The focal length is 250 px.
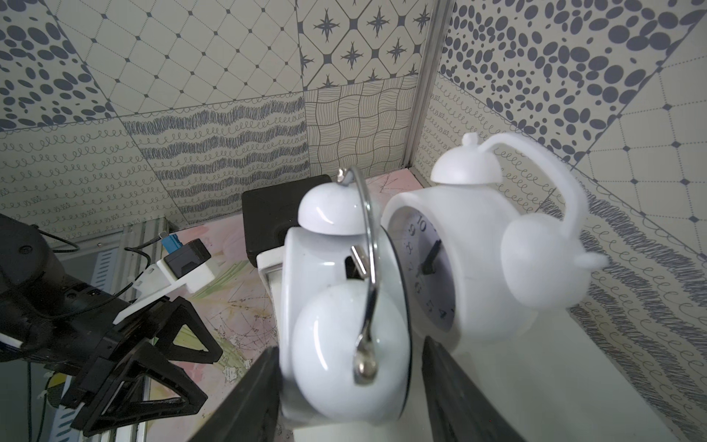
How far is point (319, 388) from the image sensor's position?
7.2 centimetres

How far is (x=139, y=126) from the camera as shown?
479 mm

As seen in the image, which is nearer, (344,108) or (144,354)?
(144,354)

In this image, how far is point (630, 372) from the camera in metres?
0.402

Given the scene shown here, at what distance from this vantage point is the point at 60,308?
8.85 inches

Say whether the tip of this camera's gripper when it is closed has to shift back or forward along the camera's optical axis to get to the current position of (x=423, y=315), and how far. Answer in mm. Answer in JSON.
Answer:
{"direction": "forward", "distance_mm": 58}

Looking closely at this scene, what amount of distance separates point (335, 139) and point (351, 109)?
0.276ft

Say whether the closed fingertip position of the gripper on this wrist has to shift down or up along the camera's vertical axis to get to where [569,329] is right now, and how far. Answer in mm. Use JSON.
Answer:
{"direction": "down", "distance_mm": 22}

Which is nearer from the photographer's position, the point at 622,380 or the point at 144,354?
the point at 622,380

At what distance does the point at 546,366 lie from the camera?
6.12 inches

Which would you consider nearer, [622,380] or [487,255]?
[487,255]

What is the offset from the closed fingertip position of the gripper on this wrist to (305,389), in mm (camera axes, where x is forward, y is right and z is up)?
(-20, -14, 2)

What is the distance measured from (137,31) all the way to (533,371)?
0.627 metres

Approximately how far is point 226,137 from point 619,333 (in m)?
0.811

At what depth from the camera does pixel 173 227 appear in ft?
2.176

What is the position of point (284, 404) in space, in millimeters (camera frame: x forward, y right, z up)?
(85, -23, -60)

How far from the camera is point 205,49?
439 mm

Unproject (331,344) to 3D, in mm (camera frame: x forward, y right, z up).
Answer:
(74, -6, -36)

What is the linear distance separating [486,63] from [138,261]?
848 mm

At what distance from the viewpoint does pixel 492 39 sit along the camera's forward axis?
1.561ft

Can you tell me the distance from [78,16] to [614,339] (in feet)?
3.137

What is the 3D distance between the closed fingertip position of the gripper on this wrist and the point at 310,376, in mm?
26

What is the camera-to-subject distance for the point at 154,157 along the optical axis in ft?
1.727

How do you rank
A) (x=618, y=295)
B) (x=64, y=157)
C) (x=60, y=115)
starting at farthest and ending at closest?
(x=64, y=157), (x=60, y=115), (x=618, y=295)

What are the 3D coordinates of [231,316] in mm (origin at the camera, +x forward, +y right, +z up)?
(490, -235, -186)

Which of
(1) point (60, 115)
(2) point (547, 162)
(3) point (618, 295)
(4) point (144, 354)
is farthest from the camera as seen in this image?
(1) point (60, 115)

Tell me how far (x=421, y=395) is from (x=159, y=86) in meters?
0.588
